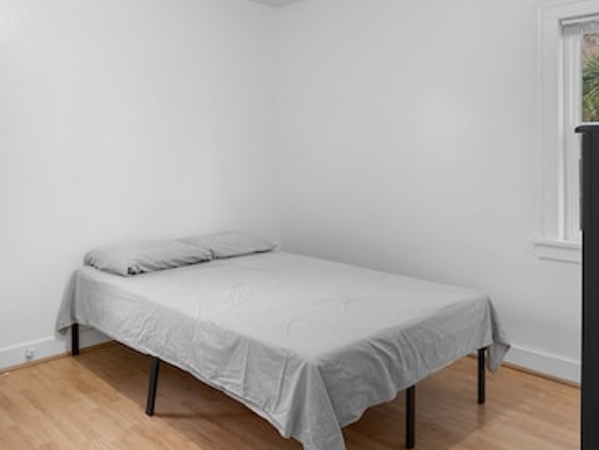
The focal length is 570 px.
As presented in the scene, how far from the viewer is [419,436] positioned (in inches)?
107

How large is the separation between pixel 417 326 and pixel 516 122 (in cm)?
153

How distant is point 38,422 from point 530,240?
279cm

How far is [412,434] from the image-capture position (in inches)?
102

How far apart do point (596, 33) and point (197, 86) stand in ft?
8.24

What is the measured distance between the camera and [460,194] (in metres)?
3.66

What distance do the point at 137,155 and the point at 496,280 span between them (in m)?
2.41

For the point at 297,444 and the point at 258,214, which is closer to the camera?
the point at 297,444

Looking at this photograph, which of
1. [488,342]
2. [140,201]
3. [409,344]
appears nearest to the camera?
[409,344]

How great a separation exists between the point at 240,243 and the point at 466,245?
146 centimetres

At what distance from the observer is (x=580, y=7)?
10.0 feet

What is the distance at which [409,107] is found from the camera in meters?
3.83

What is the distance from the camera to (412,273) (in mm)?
3931

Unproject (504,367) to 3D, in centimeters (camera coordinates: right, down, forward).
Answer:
(119, 82, 355)

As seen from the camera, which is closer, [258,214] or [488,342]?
[488,342]

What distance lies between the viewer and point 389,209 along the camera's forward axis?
4017 mm

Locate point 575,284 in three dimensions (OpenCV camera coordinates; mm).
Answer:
(1474, 309, 3262)

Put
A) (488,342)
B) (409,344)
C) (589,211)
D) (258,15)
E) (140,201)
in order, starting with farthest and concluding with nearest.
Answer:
(258,15), (140,201), (488,342), (409,344), (589,211)

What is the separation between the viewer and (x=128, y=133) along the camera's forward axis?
12.0 feet

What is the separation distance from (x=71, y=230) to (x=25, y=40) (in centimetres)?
118

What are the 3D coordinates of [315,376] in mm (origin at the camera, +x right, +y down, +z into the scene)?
(50, 531, 2078)

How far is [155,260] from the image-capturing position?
3299 millimetres

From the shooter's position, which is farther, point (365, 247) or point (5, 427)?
point (365, 247)
